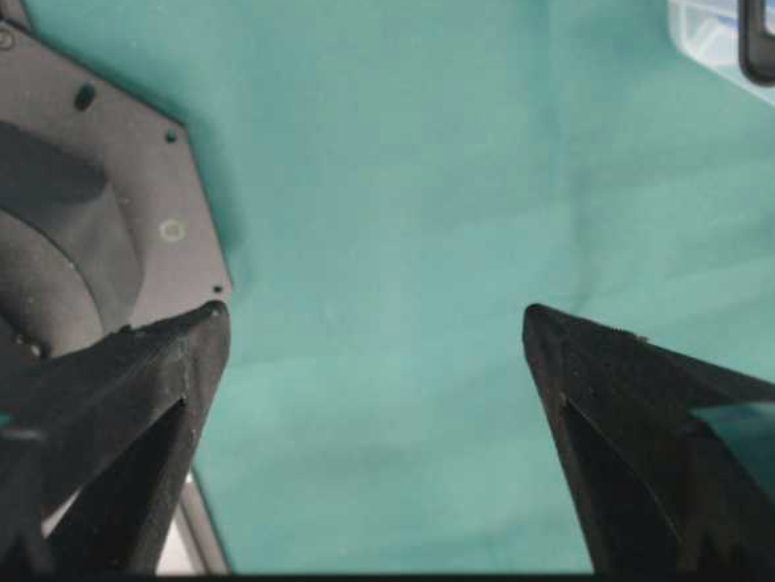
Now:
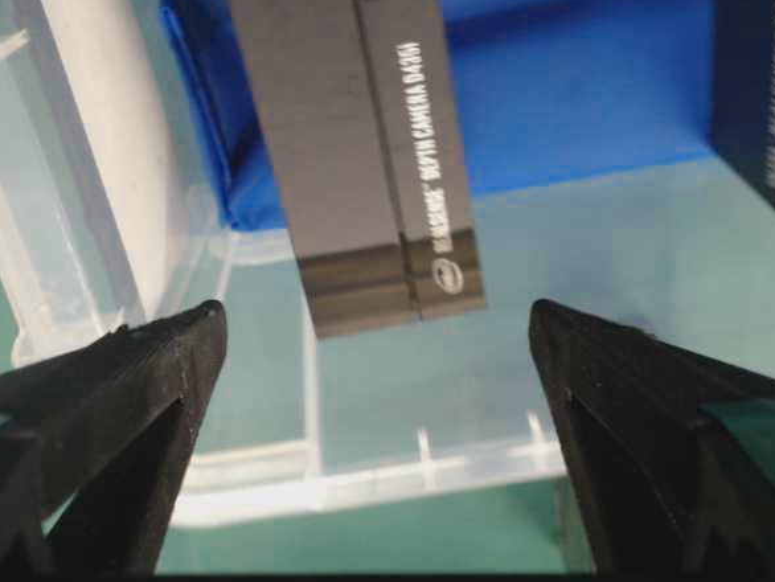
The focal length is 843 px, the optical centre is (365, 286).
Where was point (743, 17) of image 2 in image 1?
out of view
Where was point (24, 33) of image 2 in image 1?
out of view
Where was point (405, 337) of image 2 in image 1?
out of view
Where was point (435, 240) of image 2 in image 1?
out of view
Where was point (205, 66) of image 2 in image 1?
out of view
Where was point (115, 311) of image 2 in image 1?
out of view
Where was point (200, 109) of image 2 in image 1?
out of view
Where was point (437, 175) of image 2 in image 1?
out of view
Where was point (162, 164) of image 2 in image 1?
out of view
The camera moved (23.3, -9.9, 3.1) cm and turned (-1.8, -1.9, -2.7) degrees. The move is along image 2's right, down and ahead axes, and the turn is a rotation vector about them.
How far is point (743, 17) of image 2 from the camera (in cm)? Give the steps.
Match in image 1: out of view, so can't triangulate
Depth by eye ≈ 28.7 cm
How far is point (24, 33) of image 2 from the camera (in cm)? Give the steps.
Match in image 1: out of view, so can't triangulate
Depth by eye ≈ 17.9 cm
